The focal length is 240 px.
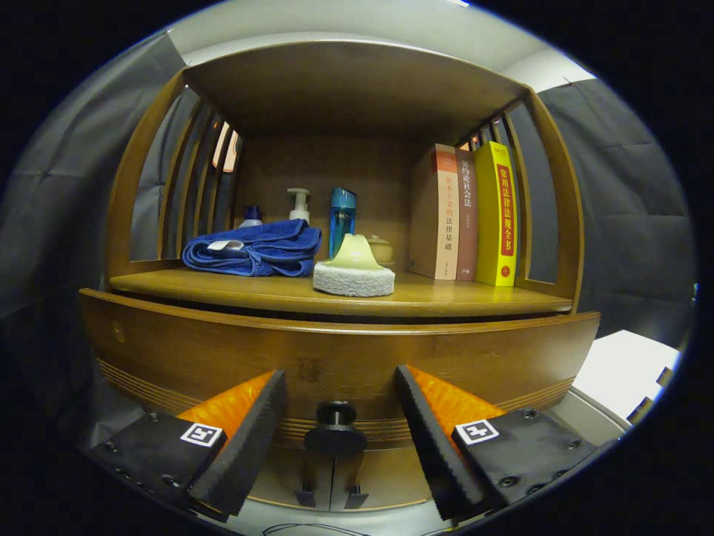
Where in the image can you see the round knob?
(335, 429)

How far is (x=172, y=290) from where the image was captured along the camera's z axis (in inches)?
7.17

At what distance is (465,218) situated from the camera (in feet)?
1.29

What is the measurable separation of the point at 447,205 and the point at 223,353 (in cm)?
40.1

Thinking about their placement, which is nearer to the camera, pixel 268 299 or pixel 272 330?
pixel 272 330

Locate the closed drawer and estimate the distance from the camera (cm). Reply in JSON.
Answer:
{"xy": [332, 350], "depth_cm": 14.1}

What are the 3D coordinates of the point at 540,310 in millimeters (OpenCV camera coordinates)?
(203, 49, 208)

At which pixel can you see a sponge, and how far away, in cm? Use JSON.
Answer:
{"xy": [353, 269], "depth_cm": 21.7}

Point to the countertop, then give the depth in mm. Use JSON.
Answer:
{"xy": [272, 292], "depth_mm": 207}

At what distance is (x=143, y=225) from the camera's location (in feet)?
2.13

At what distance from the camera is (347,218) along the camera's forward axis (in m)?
0.50

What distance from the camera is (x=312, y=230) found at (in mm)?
402

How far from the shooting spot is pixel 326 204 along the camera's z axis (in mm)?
551

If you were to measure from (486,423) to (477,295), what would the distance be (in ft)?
0.69

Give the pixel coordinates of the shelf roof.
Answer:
(346,89)

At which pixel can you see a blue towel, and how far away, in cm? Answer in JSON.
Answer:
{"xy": [253, 249], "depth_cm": 29.4}

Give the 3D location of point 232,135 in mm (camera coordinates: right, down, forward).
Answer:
(-299, -383, 462)

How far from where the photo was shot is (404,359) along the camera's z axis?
0.14 metres

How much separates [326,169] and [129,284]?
50.0 centimetres

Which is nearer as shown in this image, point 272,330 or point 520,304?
point 272,330

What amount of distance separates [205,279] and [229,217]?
0.34m

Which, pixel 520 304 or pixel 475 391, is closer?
pixel 475 391

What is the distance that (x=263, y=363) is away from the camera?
0.14 m
